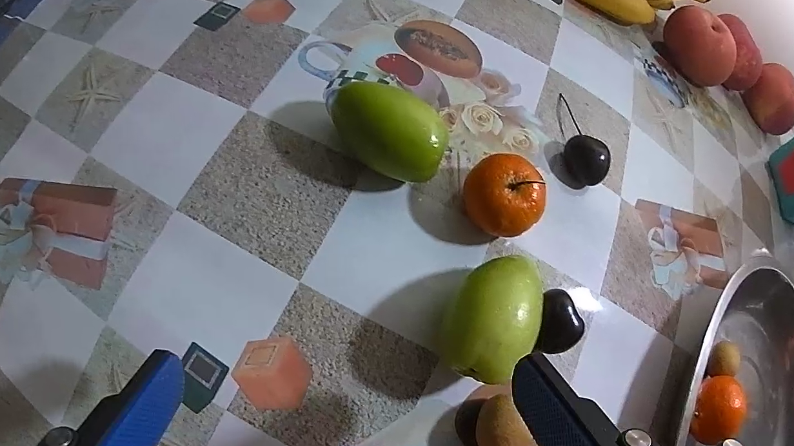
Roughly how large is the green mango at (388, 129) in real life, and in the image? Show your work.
Actual span ≈ 5.2 cm
Edges: (332, 100), (441, 157)
Span in the image = √((441 − 332)² + (157 − 100)²) = 123 px
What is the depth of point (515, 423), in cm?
12.9
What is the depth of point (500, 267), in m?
0.139
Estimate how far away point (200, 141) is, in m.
0.181
